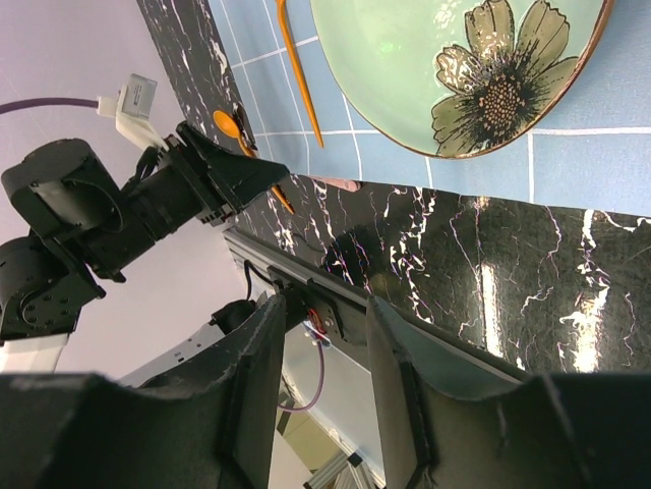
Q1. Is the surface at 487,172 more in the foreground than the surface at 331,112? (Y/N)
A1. Y

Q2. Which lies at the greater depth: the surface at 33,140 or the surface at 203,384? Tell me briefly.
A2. The surface at 33,140, I'd say.

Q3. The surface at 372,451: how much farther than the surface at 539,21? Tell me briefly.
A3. by 0.600 m

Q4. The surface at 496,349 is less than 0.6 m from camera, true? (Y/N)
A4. Y

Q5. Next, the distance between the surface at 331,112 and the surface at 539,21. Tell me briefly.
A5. 0.206 m

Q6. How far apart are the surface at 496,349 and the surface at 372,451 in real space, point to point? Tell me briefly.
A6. Somewhere around 0.544 m.

